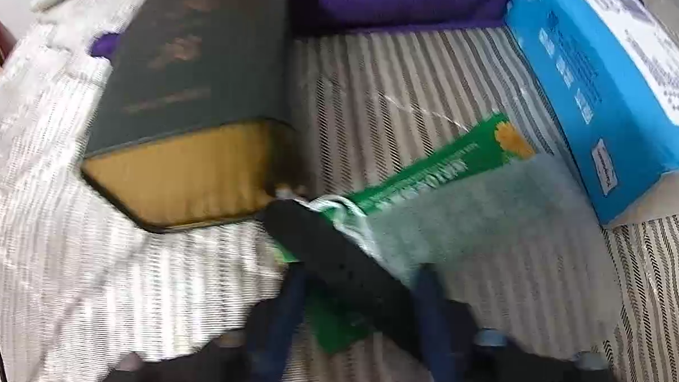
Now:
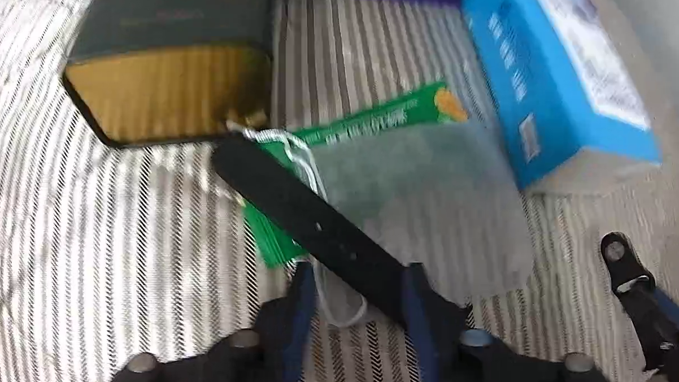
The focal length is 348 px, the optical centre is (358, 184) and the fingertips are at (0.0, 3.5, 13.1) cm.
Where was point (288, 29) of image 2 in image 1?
[324, 83]
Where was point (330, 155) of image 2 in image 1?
[385, 221]
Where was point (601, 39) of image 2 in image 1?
[660, 35]
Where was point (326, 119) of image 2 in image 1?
[377, 179]
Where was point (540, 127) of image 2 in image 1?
[613, 151]
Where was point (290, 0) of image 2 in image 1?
[321, 50]
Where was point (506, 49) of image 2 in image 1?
[563, 65]
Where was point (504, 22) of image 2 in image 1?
[555, 35]
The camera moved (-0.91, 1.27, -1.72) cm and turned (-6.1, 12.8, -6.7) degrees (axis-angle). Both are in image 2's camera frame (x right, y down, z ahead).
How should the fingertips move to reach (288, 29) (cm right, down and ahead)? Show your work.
Same point in image 1: (324, 83)
Lens distortion: too large to triangulate
Depth ≈ 18.4 cm
Right of the camera ≈ -4.0 cm
Down from the camera ≈ -9.0 cm
From the fingertips = (right, down, depth) - fingertips = (-4.0, -9.0, 18.4) - (0.0, 3.5, 13.1) = (-4.0, -12.5, 5.3) cm
Between the fingers? no
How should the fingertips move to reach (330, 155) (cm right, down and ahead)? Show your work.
Same point in image 1: (385, 221)
Lens distortion: small
With the camera's turn undone = (385, 221) rotated by (6.1, -12.8, 6.7) degrees = (305, 182)
Shift in y = 182 - 155 = 27 px
Pixels from centre = 182 - 184 = -2 px
Depth = (focal length × move down - pixels from centre × move ahead) / shift = (348 × 1.27 - (-2) × (-1.72)) / 27 = (441.96 - 3.44) / 27 = 438.52 / 27 = 16.2 cm
Right of the camera = (x - centre x) × depth / focal length = (330 - 358) × 16.2 / 348 = -1.3 cm
Down from the camera = (y - centre y) × depth / focal length = (155 - 184) × 16.2 / 348 = -1.3 cm
From the fingertips = (right, down, depth) - fingertips = (-1.3, -1.3, 16.2) - (0.0, 3.5, 13.1) = (-1.3, -4.8, 3.1) cm
Between the fingers? no
